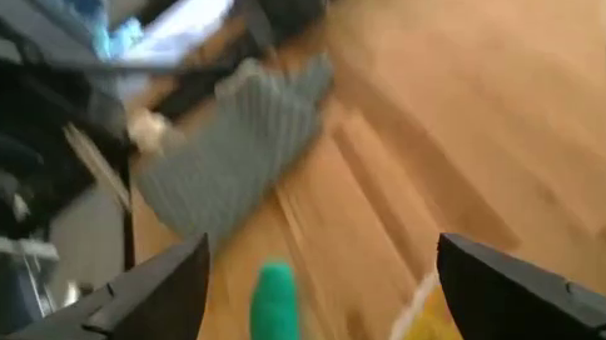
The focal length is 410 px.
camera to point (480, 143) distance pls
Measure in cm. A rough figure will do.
39
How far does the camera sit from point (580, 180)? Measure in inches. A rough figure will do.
13
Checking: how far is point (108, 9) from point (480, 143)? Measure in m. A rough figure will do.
0.94
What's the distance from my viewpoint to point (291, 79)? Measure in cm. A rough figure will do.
51
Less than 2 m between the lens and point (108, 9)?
yep
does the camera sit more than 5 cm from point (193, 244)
yep
